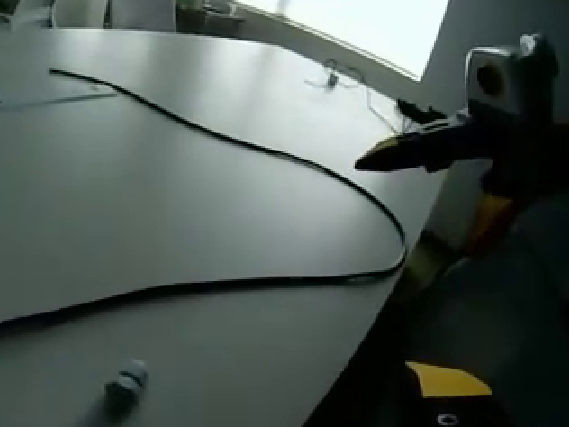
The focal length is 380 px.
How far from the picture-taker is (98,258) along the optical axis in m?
0.31

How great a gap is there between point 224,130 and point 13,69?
18.02 inches

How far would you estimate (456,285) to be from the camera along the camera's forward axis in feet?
1.27

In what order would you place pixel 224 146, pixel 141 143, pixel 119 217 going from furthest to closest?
pixel 224 146
pixel 141 143
pixel 119 217

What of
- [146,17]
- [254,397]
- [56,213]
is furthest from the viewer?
[146,17]

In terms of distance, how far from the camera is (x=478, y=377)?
0.27 meters

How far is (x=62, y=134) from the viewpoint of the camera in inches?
17.84

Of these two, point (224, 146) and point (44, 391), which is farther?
point (224, 146)

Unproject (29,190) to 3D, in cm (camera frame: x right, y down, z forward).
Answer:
(-26.6, -2.4, 33.6)

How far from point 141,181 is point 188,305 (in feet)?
0.64

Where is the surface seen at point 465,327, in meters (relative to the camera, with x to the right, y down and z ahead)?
(0.183, 0.107, 0.332)

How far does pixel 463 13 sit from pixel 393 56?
0.60 metres

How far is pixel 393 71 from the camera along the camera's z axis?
2.32 metres

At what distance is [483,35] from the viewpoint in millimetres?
1928

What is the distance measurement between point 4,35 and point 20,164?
758 millimetres

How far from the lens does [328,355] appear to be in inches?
12.99

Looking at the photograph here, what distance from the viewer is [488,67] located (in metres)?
0.27

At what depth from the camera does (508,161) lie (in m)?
0.28

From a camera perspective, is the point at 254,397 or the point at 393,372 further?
the point at 393,372

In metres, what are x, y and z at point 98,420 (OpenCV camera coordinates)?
(-0.109, 0.135, 0.195)

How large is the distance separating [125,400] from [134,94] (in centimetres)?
59.6

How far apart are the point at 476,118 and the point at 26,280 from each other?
414 millimetres

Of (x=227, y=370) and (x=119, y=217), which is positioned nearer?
(x=227, y=370)
